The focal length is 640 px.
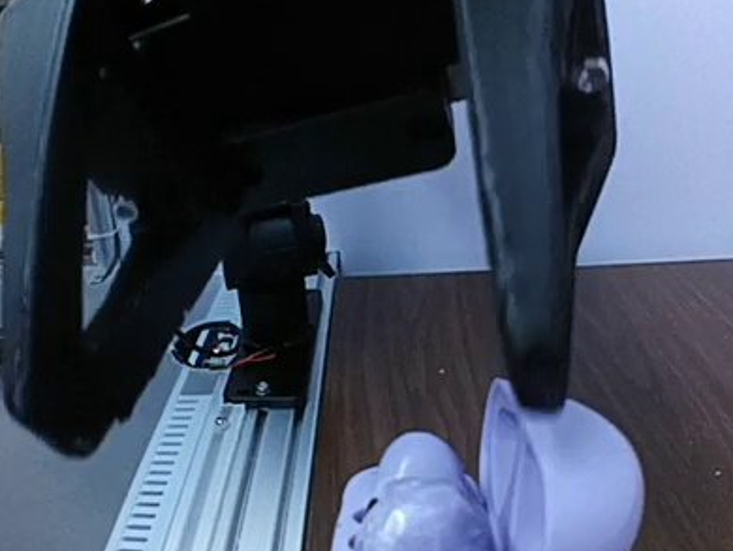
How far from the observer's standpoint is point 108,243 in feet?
2.515

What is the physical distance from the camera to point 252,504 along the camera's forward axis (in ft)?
1.329

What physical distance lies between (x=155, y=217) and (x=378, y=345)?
0.484 meters

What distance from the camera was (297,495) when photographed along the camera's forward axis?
0.413 metres

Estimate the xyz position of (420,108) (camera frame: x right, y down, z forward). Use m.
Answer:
(0.010, -0.032, 0.118)

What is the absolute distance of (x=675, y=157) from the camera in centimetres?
72.4

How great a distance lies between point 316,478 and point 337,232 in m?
0.381

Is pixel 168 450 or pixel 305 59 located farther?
pixel 168 450

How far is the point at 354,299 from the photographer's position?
0.682 m

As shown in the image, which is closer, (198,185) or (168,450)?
(198,185)

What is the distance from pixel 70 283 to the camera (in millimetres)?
81

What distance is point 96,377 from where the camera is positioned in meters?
0.080

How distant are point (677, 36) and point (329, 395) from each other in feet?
1.881

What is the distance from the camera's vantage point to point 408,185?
2.381 ft

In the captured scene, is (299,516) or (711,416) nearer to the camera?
(299,516)

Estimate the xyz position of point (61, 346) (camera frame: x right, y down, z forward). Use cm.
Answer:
(-4.0, 0.9, 7.6)

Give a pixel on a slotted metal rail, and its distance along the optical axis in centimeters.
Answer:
(194, 525), 38.5 centimeters
